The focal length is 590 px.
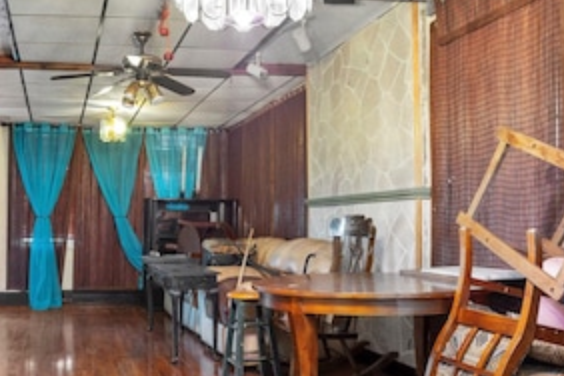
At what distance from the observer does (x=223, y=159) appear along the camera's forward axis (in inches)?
356

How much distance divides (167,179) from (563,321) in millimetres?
6698

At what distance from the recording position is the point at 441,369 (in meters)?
2.58

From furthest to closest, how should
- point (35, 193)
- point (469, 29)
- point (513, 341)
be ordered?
1. point (35, 193)
2. point (469, 29)
3. point (513, 341)

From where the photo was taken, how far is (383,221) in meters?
4.66

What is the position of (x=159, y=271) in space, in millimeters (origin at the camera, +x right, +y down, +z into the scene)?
(-1098, 737, 5158)

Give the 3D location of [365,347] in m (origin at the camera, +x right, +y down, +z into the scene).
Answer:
(0.62, 1.23, 4.65)

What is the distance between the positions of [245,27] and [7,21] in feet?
8.14

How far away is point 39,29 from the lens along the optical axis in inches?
179

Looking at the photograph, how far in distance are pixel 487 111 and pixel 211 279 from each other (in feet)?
6.90

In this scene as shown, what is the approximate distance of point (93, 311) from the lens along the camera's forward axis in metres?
7.65

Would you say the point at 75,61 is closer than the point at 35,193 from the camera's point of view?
Yes

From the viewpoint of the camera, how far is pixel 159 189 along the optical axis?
869 centimetres

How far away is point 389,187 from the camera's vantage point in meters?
4.59

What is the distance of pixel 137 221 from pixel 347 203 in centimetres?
444

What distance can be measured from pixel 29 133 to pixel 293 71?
418 cm

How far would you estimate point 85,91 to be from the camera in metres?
6.49

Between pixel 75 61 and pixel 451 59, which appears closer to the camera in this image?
pixel 451 59

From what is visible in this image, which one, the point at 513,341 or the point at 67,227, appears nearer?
the point at 513,341

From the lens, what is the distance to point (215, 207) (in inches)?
316

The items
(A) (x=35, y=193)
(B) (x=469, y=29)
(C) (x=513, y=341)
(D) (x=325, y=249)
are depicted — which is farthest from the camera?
(A) (x=35, y=193)

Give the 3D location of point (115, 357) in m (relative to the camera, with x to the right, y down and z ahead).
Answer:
(-1.38, 1.40, 4.66)

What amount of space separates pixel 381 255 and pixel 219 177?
15.6ft
